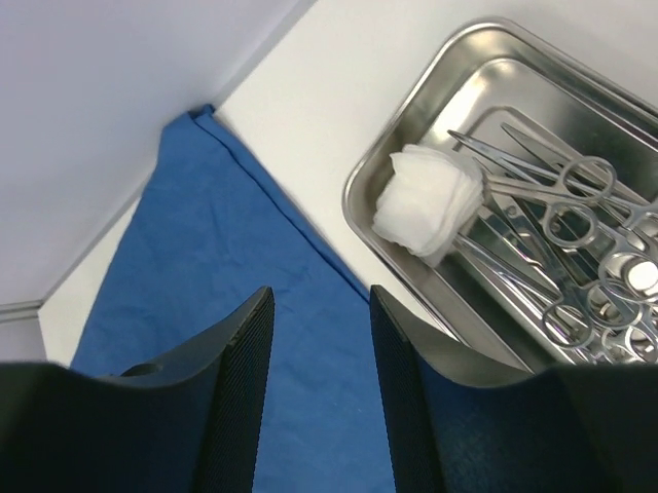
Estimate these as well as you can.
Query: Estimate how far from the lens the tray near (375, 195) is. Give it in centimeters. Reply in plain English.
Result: From where the picture was taken, the tray near (375, 195) is about 30.8 cm away.
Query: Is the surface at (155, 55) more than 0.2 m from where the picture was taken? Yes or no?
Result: yes
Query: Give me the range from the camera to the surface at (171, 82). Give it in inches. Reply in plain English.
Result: Measured from the camera, the surface at (171, 82) is 16.3 in away.
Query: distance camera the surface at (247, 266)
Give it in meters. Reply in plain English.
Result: The z-distance from the camera to the surface at (247, 266) is 0.413 m.
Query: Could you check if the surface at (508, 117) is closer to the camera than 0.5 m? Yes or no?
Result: yes
